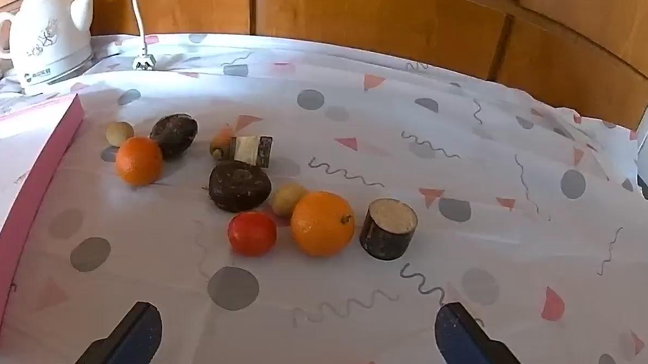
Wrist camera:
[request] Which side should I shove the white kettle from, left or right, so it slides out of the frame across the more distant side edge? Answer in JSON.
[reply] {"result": "left"}
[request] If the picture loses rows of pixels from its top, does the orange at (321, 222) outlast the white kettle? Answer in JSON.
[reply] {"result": "yes"}
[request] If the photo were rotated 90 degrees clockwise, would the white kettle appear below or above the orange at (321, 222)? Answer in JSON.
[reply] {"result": "above"}
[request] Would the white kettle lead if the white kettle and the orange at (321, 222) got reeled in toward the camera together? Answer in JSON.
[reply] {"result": "no"}
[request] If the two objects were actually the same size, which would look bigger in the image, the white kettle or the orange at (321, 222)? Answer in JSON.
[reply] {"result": "the orange"}
